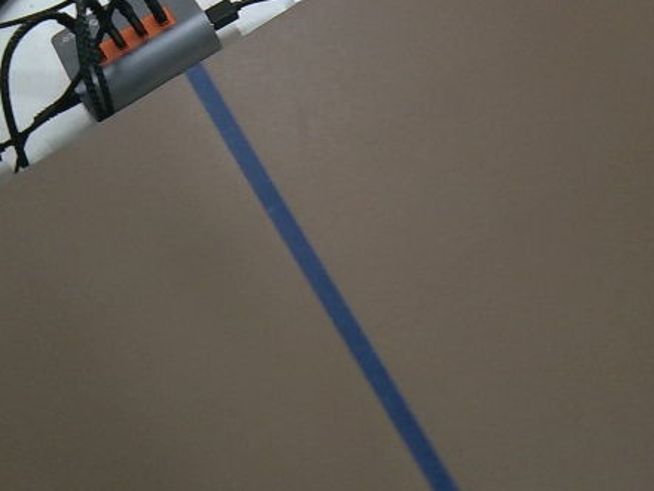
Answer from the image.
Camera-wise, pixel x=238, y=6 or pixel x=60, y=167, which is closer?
Between pixel x=238, y=6 and pixel x=60, y=167, the one closer to the camera is pixel x=60, y=167.

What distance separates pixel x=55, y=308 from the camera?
The camera sees pixel x=55, y=308 at a depth of 323 mm.

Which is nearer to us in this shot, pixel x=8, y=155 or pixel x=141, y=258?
For pixel x=8, y=155 versus pixel x=141, y=258, closer to the camera is pixel x=141, y=258.

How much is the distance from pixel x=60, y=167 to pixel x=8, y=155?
The segment joining pixel x=60, y=167 and pixel x=8, y=155 has a length of 126 mm.

